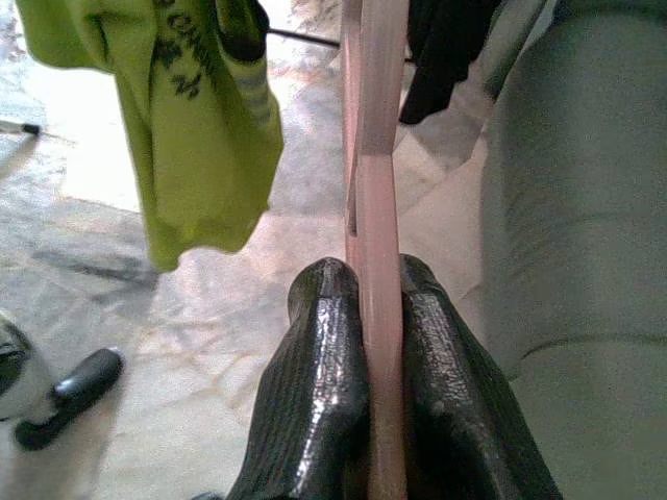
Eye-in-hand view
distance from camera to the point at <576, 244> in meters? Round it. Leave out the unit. 0.48
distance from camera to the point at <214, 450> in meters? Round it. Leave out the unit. 0.68
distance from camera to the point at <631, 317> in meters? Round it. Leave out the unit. 0.42
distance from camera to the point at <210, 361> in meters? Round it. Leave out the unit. 0.74
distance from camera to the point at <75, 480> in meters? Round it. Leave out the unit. 0.65
